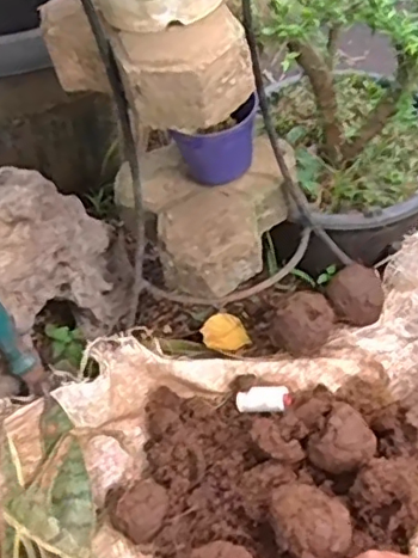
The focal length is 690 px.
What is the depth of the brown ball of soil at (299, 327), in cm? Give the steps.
Endpoints: (270, 325), (335, 324)
Real span ~ 7.1 cm
Span in the image = sqrt((335 - 270)**2 + (325 - 324)**2) = 65 px
Distance = focal length * real span / span in the image = 690 * 7.1 / 65 = 75.4 cm
